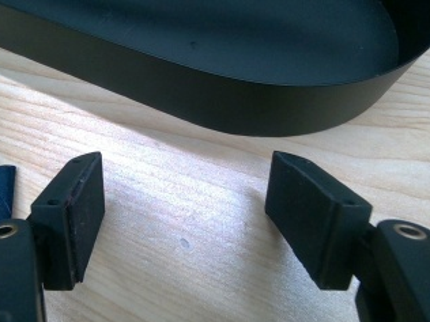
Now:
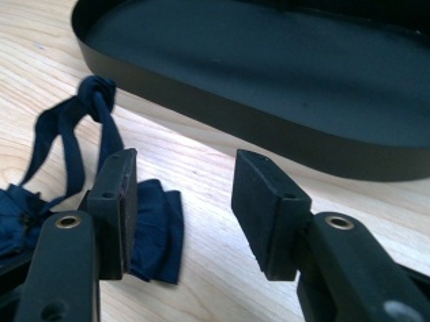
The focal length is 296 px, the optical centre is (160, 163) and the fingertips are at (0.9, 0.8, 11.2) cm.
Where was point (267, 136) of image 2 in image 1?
[148, 87]
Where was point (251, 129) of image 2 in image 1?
[122, 78]
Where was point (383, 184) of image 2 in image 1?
[278, 139]
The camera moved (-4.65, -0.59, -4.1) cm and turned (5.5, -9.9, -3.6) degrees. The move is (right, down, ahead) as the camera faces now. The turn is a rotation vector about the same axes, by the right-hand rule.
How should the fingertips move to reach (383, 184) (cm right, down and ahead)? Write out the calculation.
Match in image 1: (278, 139)
Lens distortion: small
Without the rotation = (278, 139) rotated by (-5.5, 9.9, 3.6) degrees = (343, 176)
Parallax in x = 343 - 383 = -40 px
Pixels from centre = 343 - 160 = 183 px
Depth = (focal length × move right - pixels from centre × move ahead) / parallax = (296 × (-4.65) - 183 × (-4.1)) / (-40) = (-1376.4 - (-750.3)) / (-40) = -626.1 / (-40) = 15.7 cm
Right of the camera = (x - centre x) × depth / focal length = (383 - 160) × 15.7 / 296 = 11.8 cm
Down from the camera = (y - centre y) × depth / focal length = (184 - 163) × 15.7 / 296 = 1.1 cm
From the fingertips = (right, down, depth) - fingertips = (11.8, 1.1, 15.7) - (0.9, 0.8, 11.2) = (10.9, 0.3, 4.5) cm
Between the fingers? no
